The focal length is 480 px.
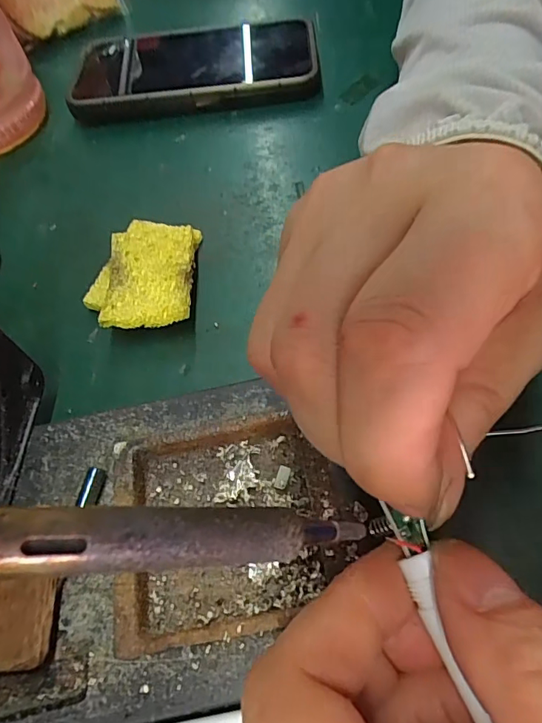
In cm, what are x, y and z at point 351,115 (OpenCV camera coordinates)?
(4.7, -14.3, 27.8)

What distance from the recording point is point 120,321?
0.20 metres

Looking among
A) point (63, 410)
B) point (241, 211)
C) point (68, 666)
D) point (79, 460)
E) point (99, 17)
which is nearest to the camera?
point (68, 666)

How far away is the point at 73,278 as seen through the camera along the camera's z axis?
24.1cm

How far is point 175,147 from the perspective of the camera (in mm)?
282

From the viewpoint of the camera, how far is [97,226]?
259 millimetres

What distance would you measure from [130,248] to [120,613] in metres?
0.15

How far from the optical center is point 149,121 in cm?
29.3

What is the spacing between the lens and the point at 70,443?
18.1 centimetres

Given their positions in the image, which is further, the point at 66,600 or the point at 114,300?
the point at 114,300

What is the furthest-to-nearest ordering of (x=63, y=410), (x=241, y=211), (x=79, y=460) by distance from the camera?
1. (x=241, y=211)
2. (x=63, y=410)
3. (x=79, y=460)

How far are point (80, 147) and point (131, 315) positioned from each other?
15.4 cm

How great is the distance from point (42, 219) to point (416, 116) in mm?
202

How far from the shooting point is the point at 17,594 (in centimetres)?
14.8

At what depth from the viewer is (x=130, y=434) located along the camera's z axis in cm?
17.9

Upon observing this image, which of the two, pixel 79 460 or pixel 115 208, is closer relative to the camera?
pixel 79 460

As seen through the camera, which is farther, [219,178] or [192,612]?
[219,178]

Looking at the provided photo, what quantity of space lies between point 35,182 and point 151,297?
0.451 ft

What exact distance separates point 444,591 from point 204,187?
0.763 ft

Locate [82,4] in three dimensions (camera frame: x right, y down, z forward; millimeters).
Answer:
(-142, -268, 359)

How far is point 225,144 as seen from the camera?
0.916 ft

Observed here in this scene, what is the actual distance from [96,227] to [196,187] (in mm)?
59

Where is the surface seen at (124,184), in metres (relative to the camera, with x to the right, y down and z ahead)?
(-0.083, -0.101, 0.271)
